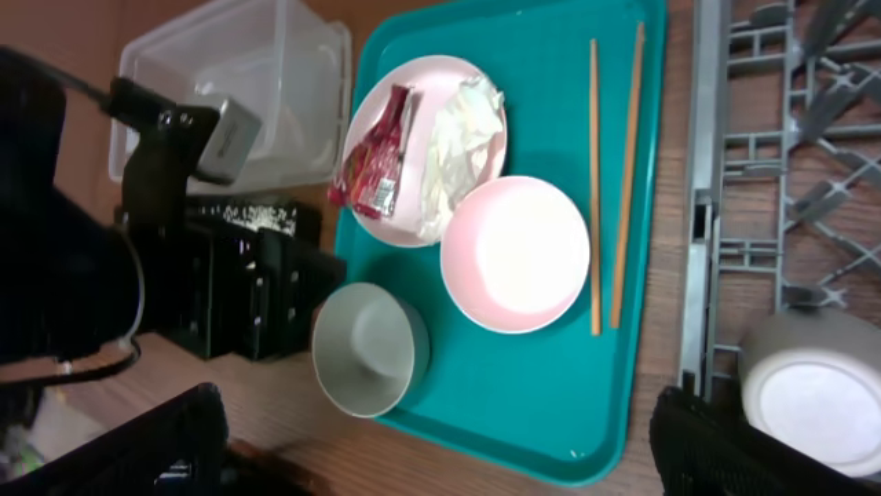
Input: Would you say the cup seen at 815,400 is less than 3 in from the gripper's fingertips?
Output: no
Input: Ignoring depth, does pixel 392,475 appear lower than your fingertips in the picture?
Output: Yes.
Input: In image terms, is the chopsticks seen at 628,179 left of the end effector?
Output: no
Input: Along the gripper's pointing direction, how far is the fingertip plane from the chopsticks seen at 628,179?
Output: Around 10.2 in forward.
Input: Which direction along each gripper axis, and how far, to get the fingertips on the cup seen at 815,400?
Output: The TCP reaches the cup seen at 815,400 after a tool-frame translation of 6.5 in right, 2.8 in down and 3.1 in forward.
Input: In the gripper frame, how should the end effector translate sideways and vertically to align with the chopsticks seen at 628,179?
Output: The gripper should go 5.7 in right and 0.9 in down.
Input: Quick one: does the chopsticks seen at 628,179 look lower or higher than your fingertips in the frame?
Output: In the frame, the chopsticks seen at 628,179 appears higher than the fingertips.
